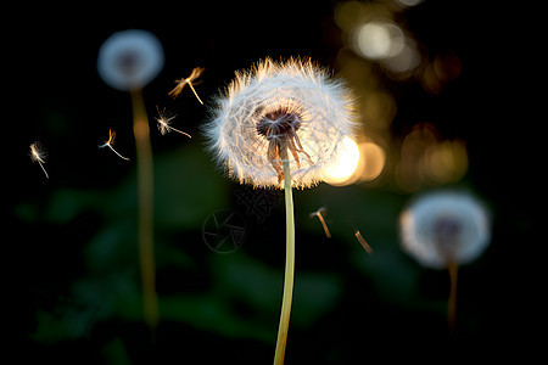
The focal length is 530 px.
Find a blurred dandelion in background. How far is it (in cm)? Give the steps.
Location: (132, 76)
Edges: (129, 29), (154, 333)
Size in pixels = √((154 - 129)² + (333 - 29)²) = 305 px
True size ≈ 19.6 cm
Depth = focal length × true size / size in pixels = 530 × 19.6 / 305 = 34.1 cm
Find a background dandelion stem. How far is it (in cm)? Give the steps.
Location: (145, 208)
Edges: (138, 91), (152, 332)
Size in pixels = √((152 - 138)² + (332 - 91)²) = 241 px
True size ≈ 16.3 cm
Depth = focal length × true size / size in pixels = 530 × 16.3 / 241 = 35.8 cm
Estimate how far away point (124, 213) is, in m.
0.385
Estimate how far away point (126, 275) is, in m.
0.368
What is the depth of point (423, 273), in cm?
38.5
